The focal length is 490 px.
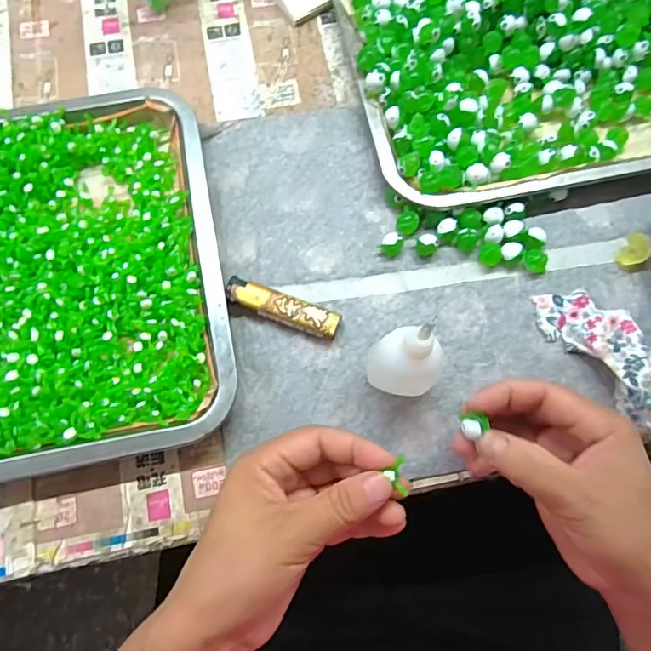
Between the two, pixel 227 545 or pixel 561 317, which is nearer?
pixel 227 545

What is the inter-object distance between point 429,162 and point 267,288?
0.145 metres

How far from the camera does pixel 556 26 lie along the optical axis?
0.372 m

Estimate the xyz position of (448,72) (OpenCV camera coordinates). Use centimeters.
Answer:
(9.6, -19.9, 38.6)

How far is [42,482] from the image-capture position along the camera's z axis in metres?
0.306

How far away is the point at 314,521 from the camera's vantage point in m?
0.239

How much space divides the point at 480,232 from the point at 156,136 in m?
0.249

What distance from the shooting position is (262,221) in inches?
14.09

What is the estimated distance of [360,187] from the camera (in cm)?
36.9

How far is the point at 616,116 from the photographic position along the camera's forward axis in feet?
1.263

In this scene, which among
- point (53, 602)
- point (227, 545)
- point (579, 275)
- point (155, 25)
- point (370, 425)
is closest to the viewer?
point (227, 545)

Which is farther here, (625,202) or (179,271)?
(625,202)

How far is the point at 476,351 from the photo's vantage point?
13.30 inches

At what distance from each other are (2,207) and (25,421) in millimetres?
151

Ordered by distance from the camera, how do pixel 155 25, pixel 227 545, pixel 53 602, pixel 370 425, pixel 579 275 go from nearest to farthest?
pixel 227 545
pixel 370 425
pixel 579 275
pixel 155 25
pixel 53 602

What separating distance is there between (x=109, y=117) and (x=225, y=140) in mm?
85

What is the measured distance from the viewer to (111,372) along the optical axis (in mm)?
312

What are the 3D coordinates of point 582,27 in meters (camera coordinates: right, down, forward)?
(0.194, -0.225, 0.369)

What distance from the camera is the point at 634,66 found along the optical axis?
386 millimetres

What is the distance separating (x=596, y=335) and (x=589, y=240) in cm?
8.2

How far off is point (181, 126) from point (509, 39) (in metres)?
0.262

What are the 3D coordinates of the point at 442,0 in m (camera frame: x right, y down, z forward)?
(0.090, -0.252, 0.379)
